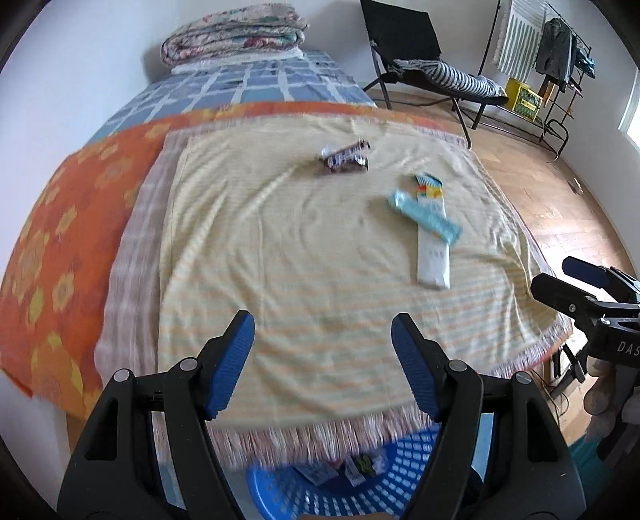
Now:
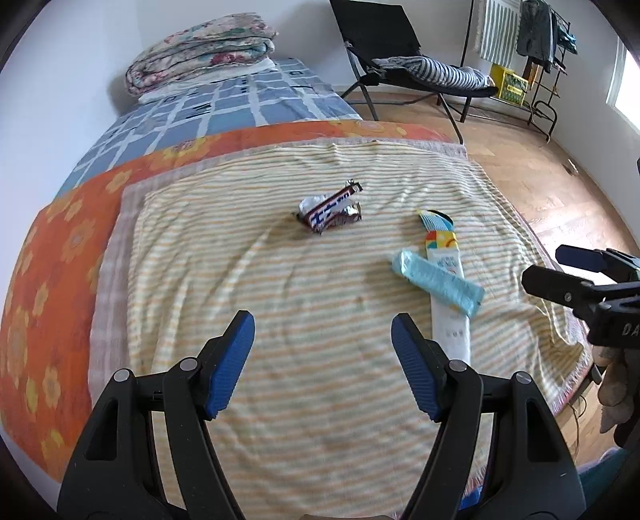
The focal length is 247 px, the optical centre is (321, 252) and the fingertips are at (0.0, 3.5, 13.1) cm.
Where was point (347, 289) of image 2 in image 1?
[352, 211]
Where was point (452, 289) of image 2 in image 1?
[435, 222]
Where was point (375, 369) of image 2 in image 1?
[370, 268]
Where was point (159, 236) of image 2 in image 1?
[200, 165]
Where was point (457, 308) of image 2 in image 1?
[438, 235]
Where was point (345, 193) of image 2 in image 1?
[357, 147]
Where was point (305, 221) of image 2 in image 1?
[325, 162]
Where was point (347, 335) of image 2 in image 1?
[349, 240]
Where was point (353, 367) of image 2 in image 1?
[352, 264]
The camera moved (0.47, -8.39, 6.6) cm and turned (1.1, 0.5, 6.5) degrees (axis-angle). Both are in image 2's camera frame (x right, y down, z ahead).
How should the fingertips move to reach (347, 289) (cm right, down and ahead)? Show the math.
Match in image 1: (352, 211)
Lens distortion: small
With the camera's turn undone = (352, 211) rotated by (-1.1, -0.5, -6.5) degrees = (345, 213)
Shift in y = 213 - 289 = -76 px
Pixels from centre = 213 - 252 = -39 px
Depth = (focal length * move down - pixels from centre * move ahead) / shift = (247 * (-8.39) - (-39) * 6.6) / (-76) = (-2072.33 - (-257.4)) / (-76) = -1814.93 / (-76) = 23.9 cm
Right of the camera = (x - centre x) * depth / focal length = (347 - 321) * 23.9 / 247 = 2.5 cm
Down from the camera = (y - centre y) * depth / focal length = (289 - 252) * 23.9 / 247 = 3.6 cm
From the fingertips = (right, down, depth) - fingertips = (2.5, 3.6, 23.9) - (0.0, 3.5, 13.1) = (2.5, 0.1, 10.8) cm
Is that point where the fingertips would close? no
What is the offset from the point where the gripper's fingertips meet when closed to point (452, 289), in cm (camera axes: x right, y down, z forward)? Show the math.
Match in image 1: (435, 222)
Lens distortion: too large to triangulate
Depth by eye ~ 21.6 cm
Right of the camera ~ 12.9 cm
Down from the camera ~ 3.7 cm
From the fingertips = (right, down, depth) - fingertips = (12.9, 3.7, 21.6) - (0.0, 3.5, 13.1) = (12.9, 0.2, 8.5) cm
Is that point where the fingertips would close? no
